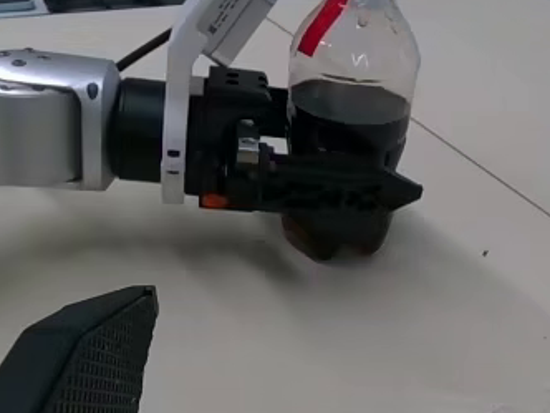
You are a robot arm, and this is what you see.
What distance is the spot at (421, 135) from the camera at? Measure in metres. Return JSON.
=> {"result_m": 0.469}
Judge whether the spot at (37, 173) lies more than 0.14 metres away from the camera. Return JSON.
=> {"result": true}
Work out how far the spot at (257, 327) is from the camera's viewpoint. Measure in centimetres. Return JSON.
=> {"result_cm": 29.5}
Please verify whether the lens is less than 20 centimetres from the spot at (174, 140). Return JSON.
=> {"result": false}
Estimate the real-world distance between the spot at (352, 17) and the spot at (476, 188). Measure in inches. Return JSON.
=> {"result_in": 6.6}
